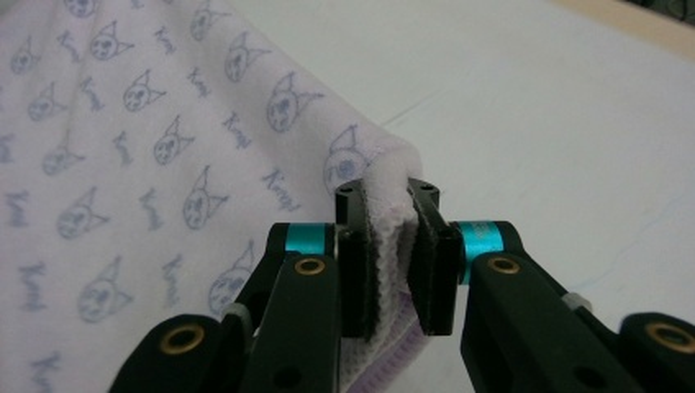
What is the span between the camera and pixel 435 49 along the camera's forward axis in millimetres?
255

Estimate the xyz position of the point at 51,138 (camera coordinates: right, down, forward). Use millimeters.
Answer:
(-187, -38, 224)

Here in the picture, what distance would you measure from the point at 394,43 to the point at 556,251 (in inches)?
7.08

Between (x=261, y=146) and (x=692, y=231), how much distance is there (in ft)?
0.698

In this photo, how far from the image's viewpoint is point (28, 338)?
159mm

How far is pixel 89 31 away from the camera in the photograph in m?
0.252

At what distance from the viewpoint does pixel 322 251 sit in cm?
8.4

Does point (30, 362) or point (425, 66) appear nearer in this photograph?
point (30, 362)

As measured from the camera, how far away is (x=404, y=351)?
112mm

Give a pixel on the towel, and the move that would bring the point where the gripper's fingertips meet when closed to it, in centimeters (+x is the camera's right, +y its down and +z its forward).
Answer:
(148, 164), offset (-12.3, -2.7, 9.2)

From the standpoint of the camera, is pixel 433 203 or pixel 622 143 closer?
pixel 433 203

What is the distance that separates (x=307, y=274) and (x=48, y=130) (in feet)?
0.825

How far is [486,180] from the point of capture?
0.191 meters

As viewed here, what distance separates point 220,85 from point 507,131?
17.1 centimetres

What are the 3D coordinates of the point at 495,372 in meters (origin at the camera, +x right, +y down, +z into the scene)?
(0.026, 0.030, 0.061)

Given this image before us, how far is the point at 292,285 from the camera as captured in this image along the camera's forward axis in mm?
65

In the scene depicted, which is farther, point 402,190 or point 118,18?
point 118,18

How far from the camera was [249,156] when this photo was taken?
19.0 cm
